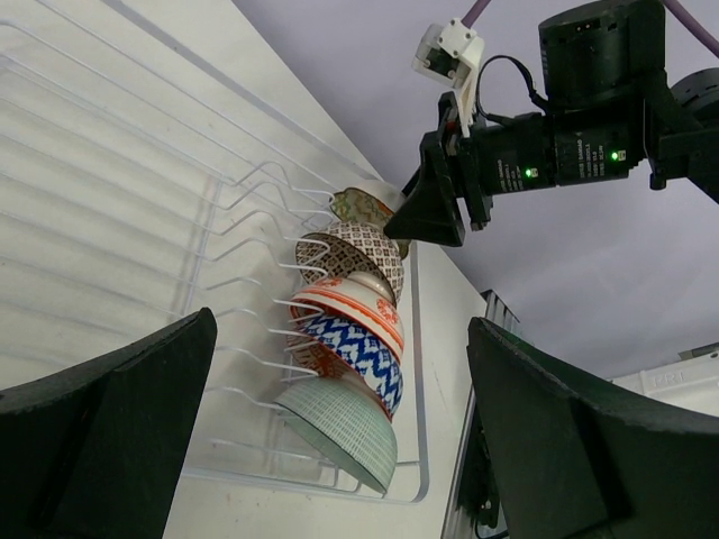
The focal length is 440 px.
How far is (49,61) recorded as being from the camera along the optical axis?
0.387 m

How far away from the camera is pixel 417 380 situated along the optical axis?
394 mm

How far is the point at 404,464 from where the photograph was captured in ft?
1.593

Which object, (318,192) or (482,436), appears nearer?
(318,192)

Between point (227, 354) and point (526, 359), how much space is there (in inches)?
13.32

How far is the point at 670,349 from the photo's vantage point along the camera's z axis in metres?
0.767

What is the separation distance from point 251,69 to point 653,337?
78.4cm

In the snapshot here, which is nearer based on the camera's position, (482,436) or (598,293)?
(482,436)

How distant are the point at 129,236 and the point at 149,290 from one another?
0.051m

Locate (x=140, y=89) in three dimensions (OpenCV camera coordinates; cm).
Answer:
(-22.0, -18.5, 44.1)

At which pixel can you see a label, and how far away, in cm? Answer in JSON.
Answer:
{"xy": [689, 376], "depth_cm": 44.0}

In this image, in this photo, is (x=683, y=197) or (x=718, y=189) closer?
(x=718, y=189)

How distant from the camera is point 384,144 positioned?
2.295ft

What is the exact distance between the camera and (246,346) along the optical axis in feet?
1.356

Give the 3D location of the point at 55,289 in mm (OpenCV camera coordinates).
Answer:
(-223, 12, 321)

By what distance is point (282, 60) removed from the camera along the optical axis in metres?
0.641

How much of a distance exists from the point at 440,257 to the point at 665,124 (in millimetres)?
458

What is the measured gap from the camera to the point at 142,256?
0.376m
